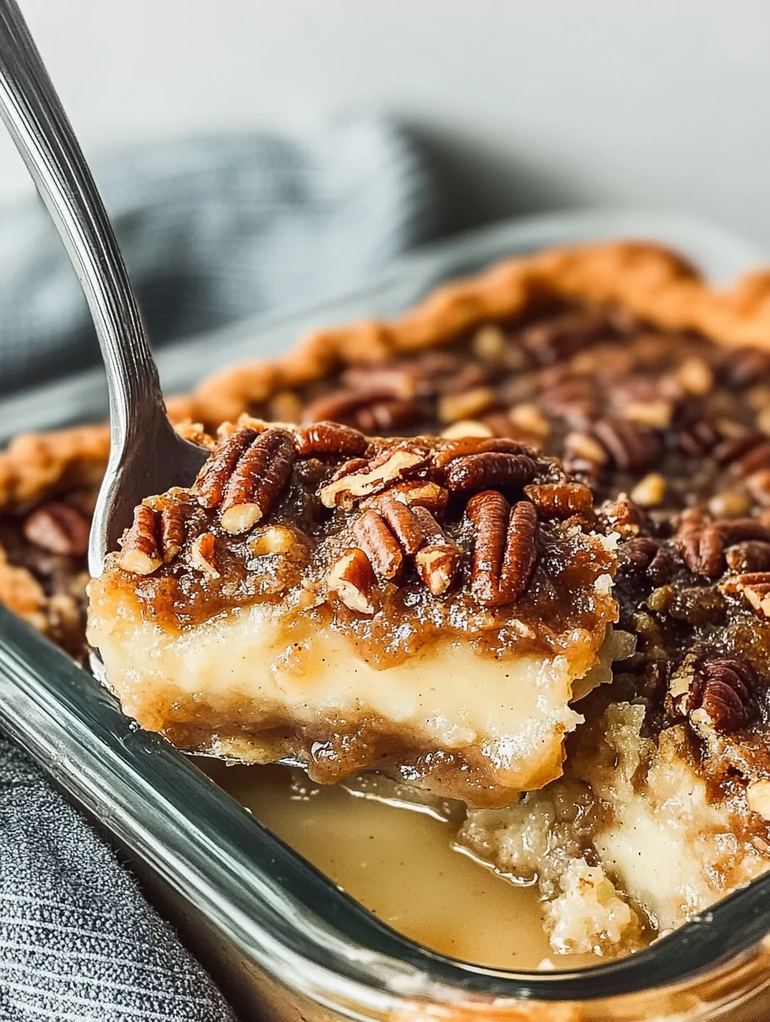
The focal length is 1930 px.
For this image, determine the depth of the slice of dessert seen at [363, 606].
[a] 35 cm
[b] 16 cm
[a] 35 cm
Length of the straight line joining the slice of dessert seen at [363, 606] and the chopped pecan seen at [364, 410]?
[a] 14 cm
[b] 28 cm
[a] 14 cm
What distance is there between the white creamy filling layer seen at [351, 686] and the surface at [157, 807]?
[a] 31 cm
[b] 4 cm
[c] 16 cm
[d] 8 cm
[b] 4 cm
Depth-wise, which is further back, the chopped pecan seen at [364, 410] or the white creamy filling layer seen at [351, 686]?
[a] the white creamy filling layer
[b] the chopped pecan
[b] the chopped pecan
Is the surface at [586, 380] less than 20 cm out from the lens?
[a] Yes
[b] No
[b] No
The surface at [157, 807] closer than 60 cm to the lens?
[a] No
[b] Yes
[b] Yes
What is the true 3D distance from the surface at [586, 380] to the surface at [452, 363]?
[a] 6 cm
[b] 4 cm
[b] 4 cm
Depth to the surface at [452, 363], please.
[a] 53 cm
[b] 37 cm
[a] 53 cm
